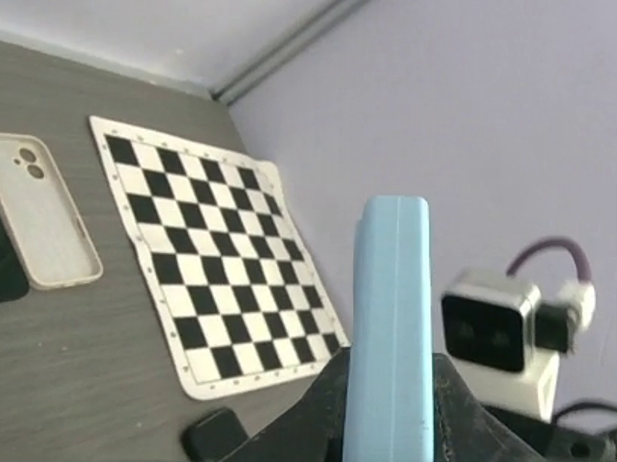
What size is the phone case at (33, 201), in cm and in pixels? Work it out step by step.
Real span ≈ 15.8 cm
Edge pixels: (3, 133), (71, 285)
Apparent span = √((71 - 3)² + (285 - 133)²) = 167 px
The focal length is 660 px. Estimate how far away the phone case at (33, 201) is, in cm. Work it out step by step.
Depth = focal length · real span / apparent span = 660 · 15.8 / 167 = 62.4 cm
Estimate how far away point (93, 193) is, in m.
0.665
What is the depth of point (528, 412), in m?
0.304
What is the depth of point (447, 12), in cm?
86.8
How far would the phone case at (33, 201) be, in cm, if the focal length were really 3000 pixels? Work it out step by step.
Depth = focal length · real span / apparent span = 3000 · 15.8 / 167 = 283.8 cm
